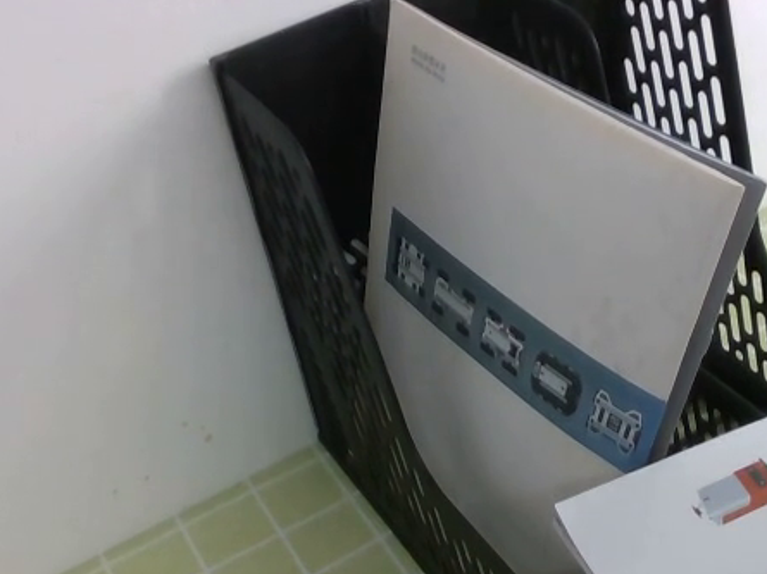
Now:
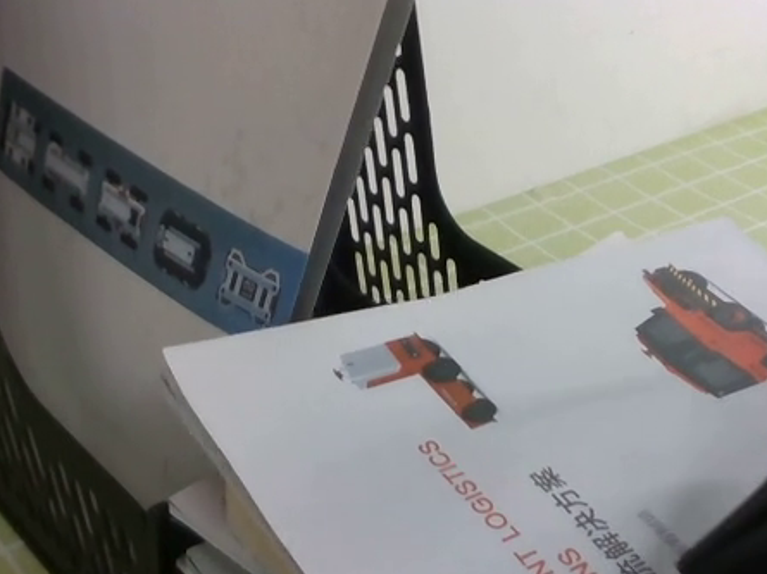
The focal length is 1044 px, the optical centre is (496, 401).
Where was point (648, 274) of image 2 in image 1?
out of view
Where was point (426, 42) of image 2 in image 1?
[740, 62]
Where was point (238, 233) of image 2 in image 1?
[605, 379]
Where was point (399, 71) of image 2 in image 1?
[722, 138]
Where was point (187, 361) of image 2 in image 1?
[577, 511]
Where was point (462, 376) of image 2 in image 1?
out of view
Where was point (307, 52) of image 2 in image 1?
[664, 240]
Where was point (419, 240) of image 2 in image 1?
[744, 286]
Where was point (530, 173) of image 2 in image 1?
out of view
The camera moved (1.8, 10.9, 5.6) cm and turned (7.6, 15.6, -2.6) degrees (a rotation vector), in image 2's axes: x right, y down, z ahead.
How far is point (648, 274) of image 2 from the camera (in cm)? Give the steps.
Same point in image 1: out of view, so can't triangulate
Depth by eye ≈ 43.8 cm
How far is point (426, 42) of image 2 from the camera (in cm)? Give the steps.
Same point in image 1: (740, 62)
Lens distortion: small
Corrected for the turn = (740, 62) rotated by (-7.6, -15.6, 2.6) degrees = (459, 221)
Shift in y = 221 − 42 = 179 px
Pixels from centre = 221 − 401 = -180 px
Depth = (focal length × move down − pixels from centre × move ahead) ÷ shift = (1044 × 10.9 − (-180) × 5.6) ÷ 179 = (11379.6 − (-1008)) ÷ 179 = 12387.6 ÷ 179 = 69.2 cm
